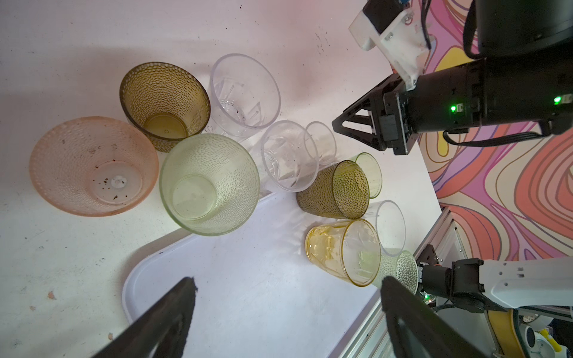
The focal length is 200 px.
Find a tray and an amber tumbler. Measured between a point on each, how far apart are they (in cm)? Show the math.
Tray: pixel (273, 307), depth ≈ 28.6 cm
Amber tumbler: pixel (337, 197), depth ≈ 26.2 cm
Offset across the image ≈ 17.3 cm
Depth offset = 28.6 - 26.2 = 2.4 cm
Distance = sqrt(offset across the image^2 + depth offset^2) = sqrt(17.3^2 + 2.4^2) = 17.5 cm
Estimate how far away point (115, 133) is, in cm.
17.4
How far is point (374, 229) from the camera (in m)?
0.30
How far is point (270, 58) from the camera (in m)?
0.37
